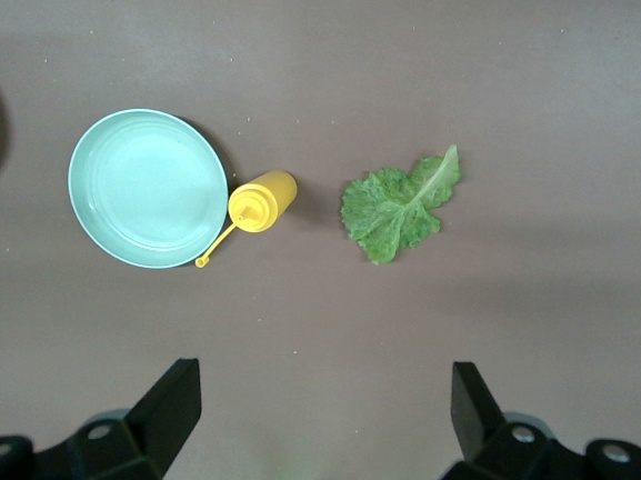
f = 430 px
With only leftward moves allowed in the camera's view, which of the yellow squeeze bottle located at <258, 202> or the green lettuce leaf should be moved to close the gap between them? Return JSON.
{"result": "the green lettuce leaf"}
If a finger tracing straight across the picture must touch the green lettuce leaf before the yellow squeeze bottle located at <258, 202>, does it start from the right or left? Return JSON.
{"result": "right"}
